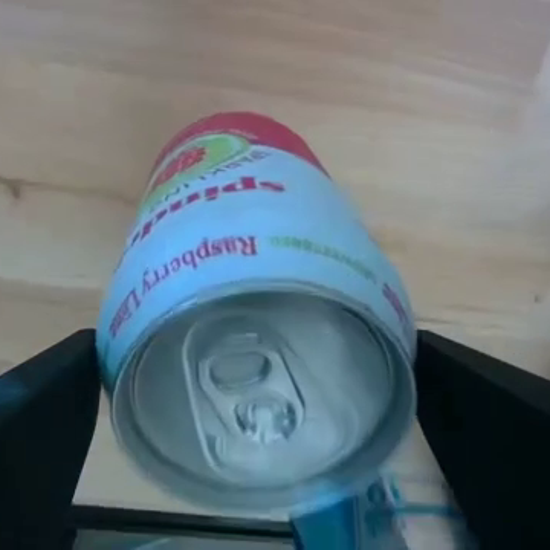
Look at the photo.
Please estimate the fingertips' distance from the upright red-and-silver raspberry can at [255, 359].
I'd put it at 1.6 centimetres.
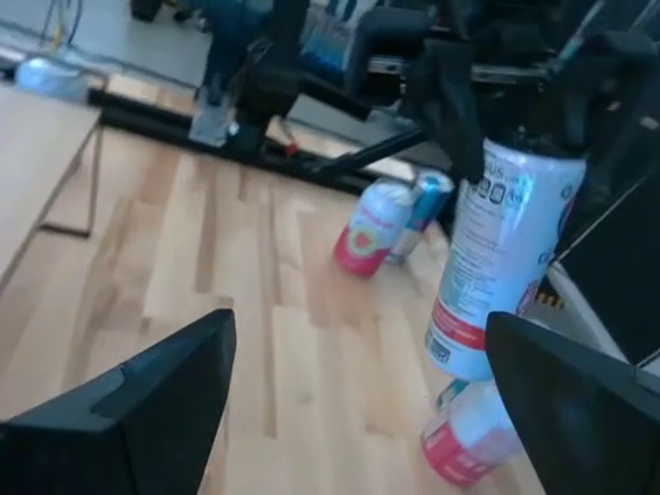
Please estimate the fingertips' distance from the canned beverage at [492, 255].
I'd put it at 17.2 centimetres.
